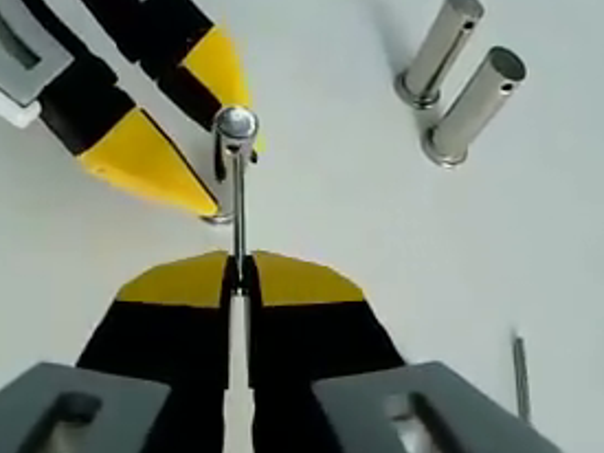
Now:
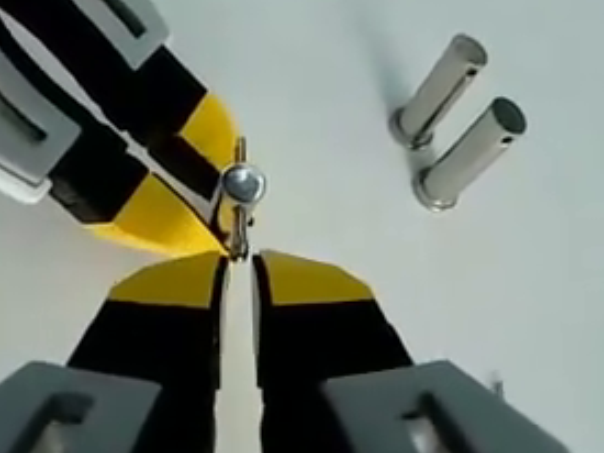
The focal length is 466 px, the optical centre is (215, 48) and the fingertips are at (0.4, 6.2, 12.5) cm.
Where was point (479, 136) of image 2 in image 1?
[481, 87]
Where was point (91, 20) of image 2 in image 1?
out of view
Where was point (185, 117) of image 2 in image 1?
[189, 47]
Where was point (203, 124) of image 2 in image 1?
[207, 57]
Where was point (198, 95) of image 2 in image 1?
[204, 28]
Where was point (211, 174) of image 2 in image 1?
[211, 106]
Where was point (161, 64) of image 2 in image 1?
out of view
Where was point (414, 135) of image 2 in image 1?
[419, 94]
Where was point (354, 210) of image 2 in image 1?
[362, 167]
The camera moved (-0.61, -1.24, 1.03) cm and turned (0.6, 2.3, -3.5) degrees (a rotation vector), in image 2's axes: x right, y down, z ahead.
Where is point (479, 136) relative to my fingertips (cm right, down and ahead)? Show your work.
In image 1: (481, 87)
Lens distortion: too large to triangulate
Depth by eye ≈ 16.9 cm
Right of the camera ≈ 11.0 cm
Down from the camera ≈ 3.7 cm
From the fingertips = (right, down, depth) - fingertips = (11.0, 3.7, 16.9) - (0.4, 6.2, 12.5) = (10.6, -2.5, 4.4) cm
Between the fingers? no
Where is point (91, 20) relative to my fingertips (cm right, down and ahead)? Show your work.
In image 1: out of view, so can't triangulate
Depth by eye ≈ 13.9 cm
Right of the camera = (x - centre x) × depth / focal length = (91 - 215) × 13.9 / 466 = -3.7 cm
Down from the camera = (y - centre y) × depth / focal length = (20 - 48) × 13.9 / 466 = -0.8 cm
From the fingertips = (right, down, depth) - fingertips = (-3.7, -0.8, 13.9) - (0.4, 6.2, 12.5) = (-4.1, -7.0, 1.4) cm
Between the fingers? no
